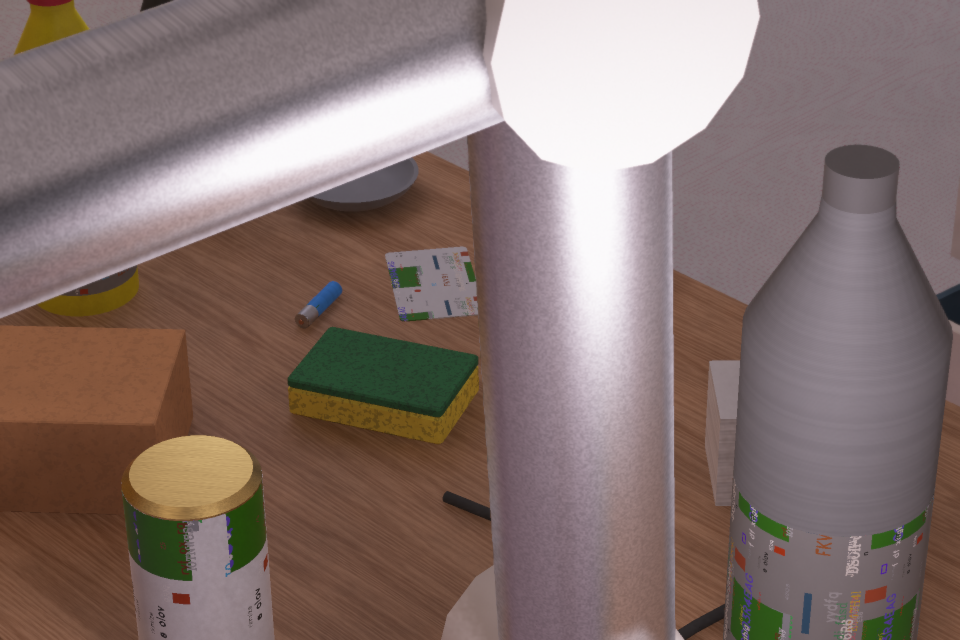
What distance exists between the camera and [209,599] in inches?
41.34

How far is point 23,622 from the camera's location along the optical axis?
114.8 centimetres

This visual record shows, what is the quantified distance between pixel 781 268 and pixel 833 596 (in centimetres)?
14.7

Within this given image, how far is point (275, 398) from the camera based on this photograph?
1.322m

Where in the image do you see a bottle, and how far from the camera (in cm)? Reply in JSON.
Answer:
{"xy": [838, 424], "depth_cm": 91.9}

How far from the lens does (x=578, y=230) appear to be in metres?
0.747

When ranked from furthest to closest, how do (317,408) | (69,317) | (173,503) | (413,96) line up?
(69,317)
(317,408)
(173,503)
(413,96)

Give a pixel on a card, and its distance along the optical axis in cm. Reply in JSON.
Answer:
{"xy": [433, 283], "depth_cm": 143.2}

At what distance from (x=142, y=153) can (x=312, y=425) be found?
0.668m

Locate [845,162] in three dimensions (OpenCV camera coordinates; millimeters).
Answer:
(148, -64, 903)

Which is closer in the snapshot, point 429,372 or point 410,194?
point 429,372

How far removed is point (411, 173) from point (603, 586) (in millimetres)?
732

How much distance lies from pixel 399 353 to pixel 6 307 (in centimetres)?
67.8

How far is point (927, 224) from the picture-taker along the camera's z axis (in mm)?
3026

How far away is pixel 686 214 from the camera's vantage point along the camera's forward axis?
10.025 ft

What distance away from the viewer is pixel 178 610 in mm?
1053

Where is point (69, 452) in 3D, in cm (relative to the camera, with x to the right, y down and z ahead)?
(-22.1, 7.1, 120.4)

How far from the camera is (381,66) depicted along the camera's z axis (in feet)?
2.201
